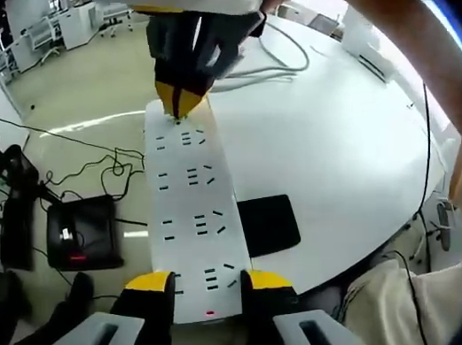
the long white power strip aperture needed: 2.8 inches
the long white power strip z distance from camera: 5.3 inches
